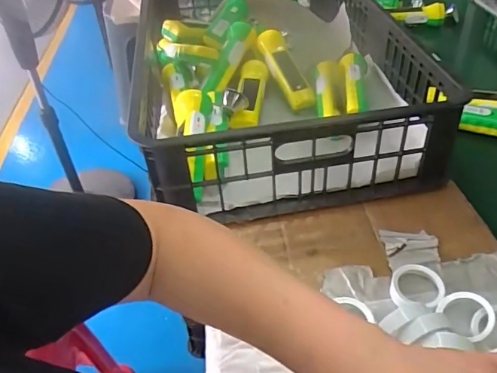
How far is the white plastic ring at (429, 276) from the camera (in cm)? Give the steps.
Endpoints: (389, 287), (445, 287)
Physical size ≈ 5.7 cm
Apparent size = 445 - 389 = 56 px
Focal length ≈ 450 px
Distance from the camera = focal length * physical size / apparent size = 450 * 5.7 / 56 = 45.8 cm
